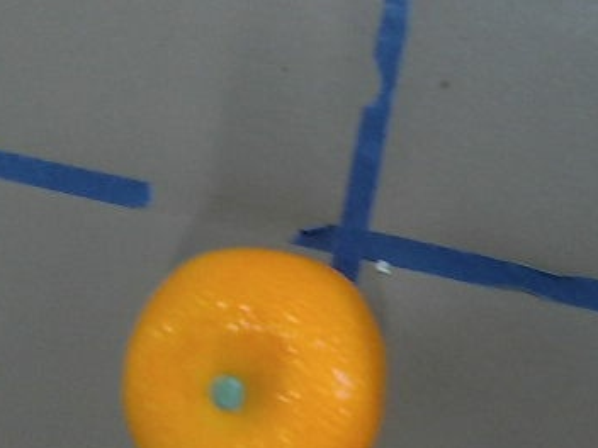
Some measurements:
the point at (592,260) depth: 0.243 meters
depth reading for the point at (321,357): 0.218 meters
sensor-to-point at (197,46) distance: 0.276 meters
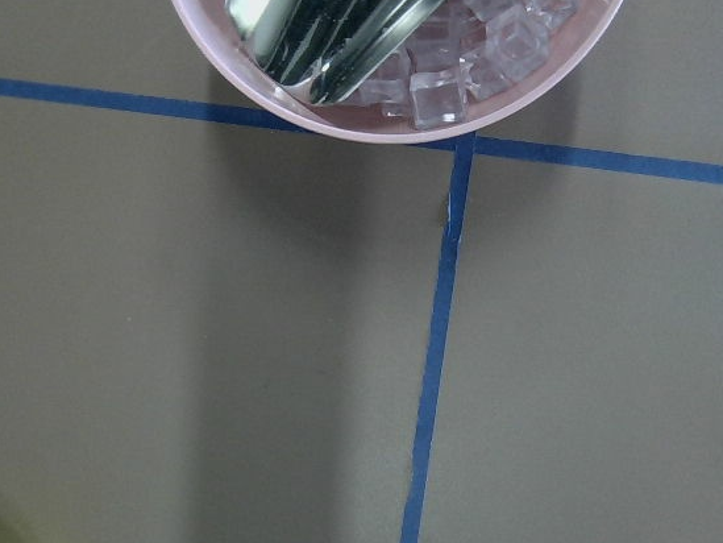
the point at (713,351) depth: 0.332 meters
depth reading for the point at (239,168): 0.350 meters
sensor-to-point at (402,175) distance: 0.342 meters
